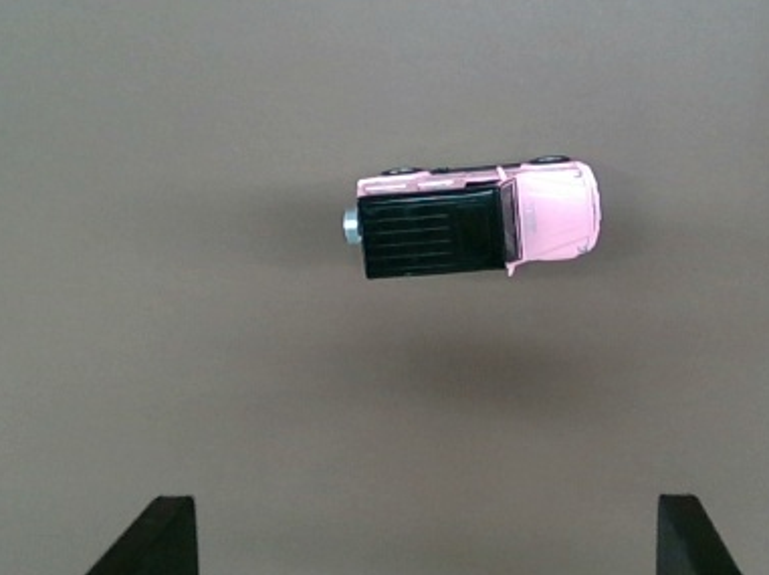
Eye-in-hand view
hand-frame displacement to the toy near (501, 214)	0.02 m right, 0.04 m up and 0.22 m forward
